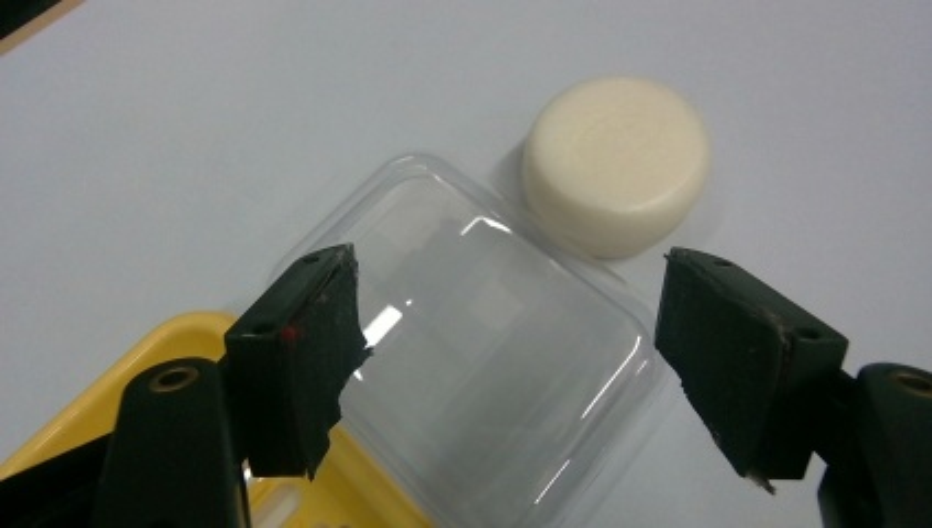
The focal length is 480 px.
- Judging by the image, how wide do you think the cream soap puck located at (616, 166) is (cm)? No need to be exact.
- Approximately 6 cm.
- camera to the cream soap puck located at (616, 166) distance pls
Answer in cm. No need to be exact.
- Close to 16 cm.
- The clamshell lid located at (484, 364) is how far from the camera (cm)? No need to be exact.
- Estimated at 18 cm.
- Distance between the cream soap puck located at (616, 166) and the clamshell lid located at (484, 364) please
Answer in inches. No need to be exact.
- Roughly 3 in.
